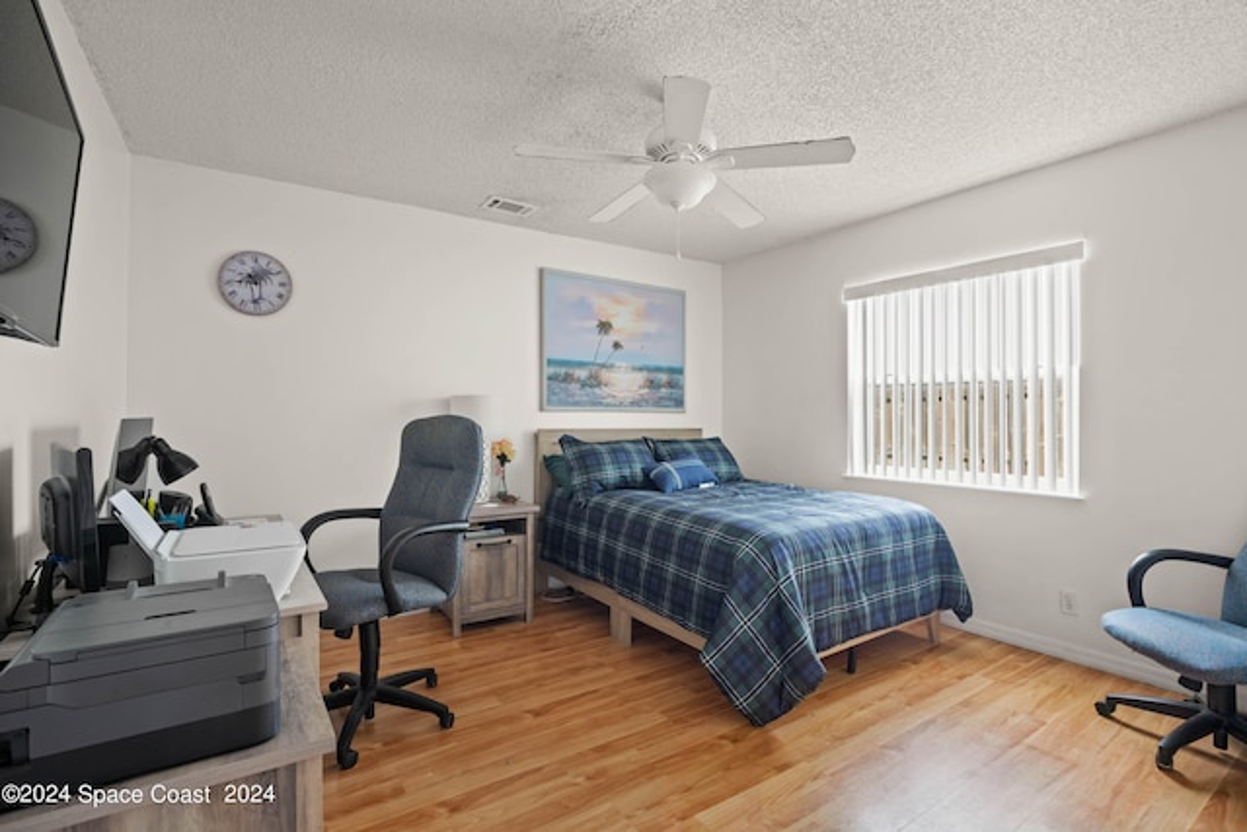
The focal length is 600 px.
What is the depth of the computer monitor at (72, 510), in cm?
128.2
